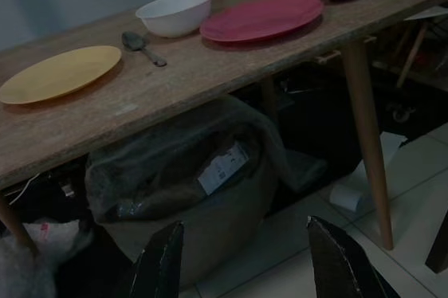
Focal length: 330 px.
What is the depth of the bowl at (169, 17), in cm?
56.1
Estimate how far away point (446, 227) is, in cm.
74.1
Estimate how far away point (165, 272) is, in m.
0.08
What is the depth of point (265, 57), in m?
0.44
